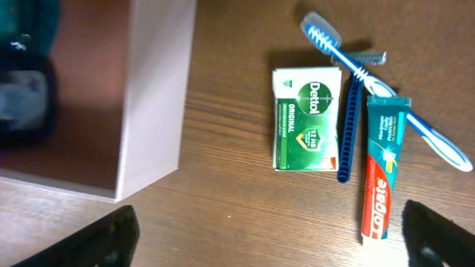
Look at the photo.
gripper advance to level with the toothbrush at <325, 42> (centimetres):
15.7
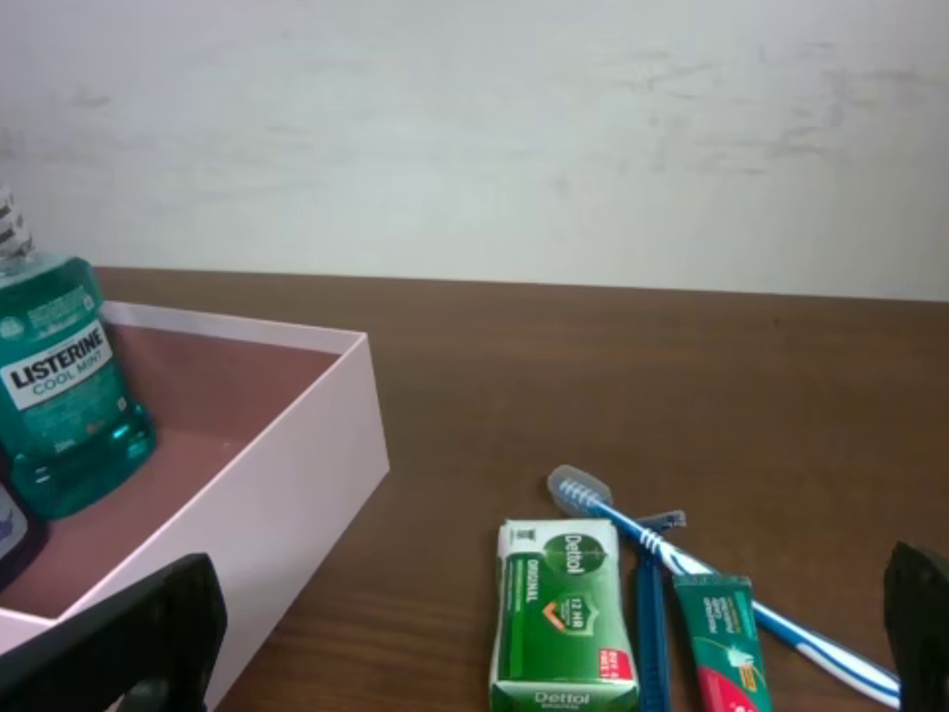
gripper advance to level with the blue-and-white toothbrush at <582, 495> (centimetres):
19.9
